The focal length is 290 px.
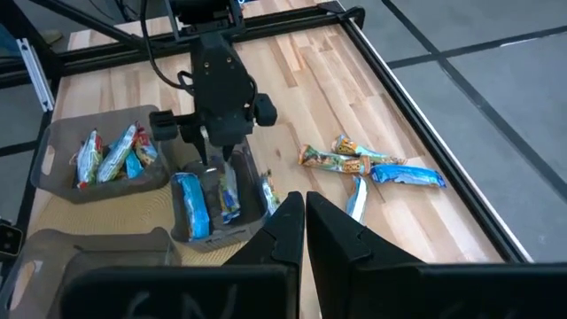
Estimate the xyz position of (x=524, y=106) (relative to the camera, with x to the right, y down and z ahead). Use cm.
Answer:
(147.7, -30.7, 173.3)

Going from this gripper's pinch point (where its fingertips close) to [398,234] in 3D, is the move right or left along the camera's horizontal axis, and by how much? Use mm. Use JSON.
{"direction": "right", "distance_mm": 177}

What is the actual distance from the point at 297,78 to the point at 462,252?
46.9cm

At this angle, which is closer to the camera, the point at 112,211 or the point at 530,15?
the point at 112,211

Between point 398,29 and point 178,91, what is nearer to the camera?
point 178,91

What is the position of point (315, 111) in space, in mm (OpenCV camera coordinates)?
(72, -98, 612)

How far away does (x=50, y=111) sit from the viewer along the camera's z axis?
63.0 cm

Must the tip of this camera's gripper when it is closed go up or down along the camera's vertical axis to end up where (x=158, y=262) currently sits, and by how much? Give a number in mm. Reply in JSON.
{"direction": "down", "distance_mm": 141}

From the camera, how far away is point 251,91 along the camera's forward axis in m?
0.331

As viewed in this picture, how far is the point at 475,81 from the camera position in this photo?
1860 millimetres

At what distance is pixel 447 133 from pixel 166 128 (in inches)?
65.40

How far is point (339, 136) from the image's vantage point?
0.546m

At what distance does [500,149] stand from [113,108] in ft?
5.993

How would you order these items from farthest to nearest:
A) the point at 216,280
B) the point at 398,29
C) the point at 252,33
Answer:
the point at 398,29 > the point at 252,33 > the point at 216,280

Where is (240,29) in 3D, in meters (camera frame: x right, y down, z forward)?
(-0.048, -0.149, 0.336)

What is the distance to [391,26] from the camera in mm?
2207

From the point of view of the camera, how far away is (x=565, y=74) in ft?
6.165

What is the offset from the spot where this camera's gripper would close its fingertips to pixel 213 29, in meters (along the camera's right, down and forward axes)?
(-0.089, -0.164, 0.219)

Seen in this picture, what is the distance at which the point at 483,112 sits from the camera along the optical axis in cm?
171.1

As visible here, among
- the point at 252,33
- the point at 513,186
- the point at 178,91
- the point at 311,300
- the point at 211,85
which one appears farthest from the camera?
the point at 513,186

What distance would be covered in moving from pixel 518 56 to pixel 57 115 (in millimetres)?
2618

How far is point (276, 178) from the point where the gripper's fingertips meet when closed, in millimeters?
417

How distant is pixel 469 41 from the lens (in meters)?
2.095

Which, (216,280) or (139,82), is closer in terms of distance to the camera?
(216,280)

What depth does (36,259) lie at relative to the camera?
403 millimetres

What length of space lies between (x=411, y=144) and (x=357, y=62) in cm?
25.7

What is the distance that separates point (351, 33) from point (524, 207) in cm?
130.1
